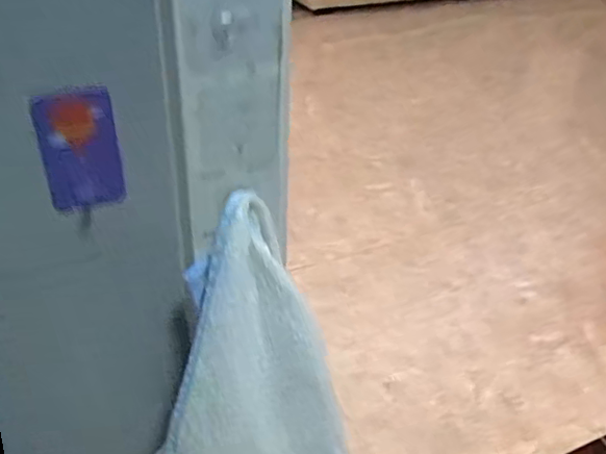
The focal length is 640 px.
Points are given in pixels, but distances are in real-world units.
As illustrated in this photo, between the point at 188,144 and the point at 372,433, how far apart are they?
1132 mm

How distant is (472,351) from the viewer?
158.2cm

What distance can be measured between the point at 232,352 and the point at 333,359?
1.121 meters

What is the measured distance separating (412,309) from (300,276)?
0.320m

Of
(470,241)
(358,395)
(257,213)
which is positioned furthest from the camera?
(470,241)

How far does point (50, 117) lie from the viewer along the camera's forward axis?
0.326 metres

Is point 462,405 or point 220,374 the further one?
point 462,405

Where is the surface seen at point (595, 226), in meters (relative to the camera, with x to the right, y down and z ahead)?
(0.949, -0.002, 2.072)

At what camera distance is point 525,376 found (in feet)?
4.980

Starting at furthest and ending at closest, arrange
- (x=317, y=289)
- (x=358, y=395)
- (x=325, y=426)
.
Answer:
(x=317, y=289)
(x=358, y=395)
(x=325, y=426)

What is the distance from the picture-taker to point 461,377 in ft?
4.971

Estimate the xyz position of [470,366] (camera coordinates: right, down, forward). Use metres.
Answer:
(0.405, 0.337, 1.546)

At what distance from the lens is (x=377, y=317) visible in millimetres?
1659

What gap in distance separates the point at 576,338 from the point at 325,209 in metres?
0.840

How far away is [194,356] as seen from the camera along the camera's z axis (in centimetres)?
40.0

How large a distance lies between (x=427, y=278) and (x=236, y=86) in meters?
1.506

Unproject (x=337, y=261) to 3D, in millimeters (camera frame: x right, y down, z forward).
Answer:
(100, 100, 1831)

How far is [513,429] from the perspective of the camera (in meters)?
1.371

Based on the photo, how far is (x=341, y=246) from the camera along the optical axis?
190.0 centimetres

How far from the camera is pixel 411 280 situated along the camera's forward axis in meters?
1.772

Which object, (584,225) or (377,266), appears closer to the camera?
(377,266)

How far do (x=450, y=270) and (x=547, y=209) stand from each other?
1.795ft
